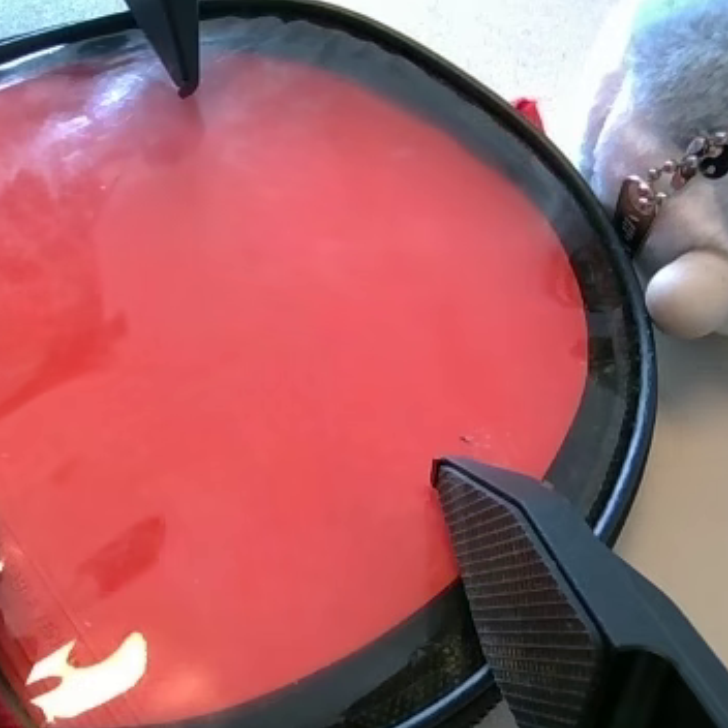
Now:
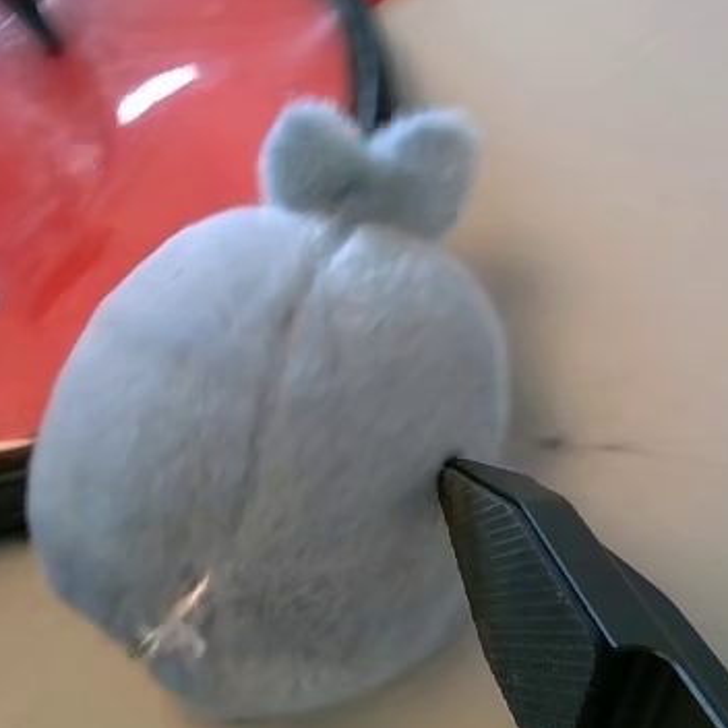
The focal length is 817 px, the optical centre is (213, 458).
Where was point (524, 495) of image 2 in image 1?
on the gripper
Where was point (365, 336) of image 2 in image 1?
out of view
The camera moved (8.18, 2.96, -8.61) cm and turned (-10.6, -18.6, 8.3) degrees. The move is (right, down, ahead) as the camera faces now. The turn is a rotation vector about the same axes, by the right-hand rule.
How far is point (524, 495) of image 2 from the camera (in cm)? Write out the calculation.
Match in image 1: it moves with the camera, so can't triangulate
Depth ~ 10.8 cm
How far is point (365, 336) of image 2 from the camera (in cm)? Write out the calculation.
Match in image 1: out of view, so can't triangulate
Depth ~ 12.6 cm
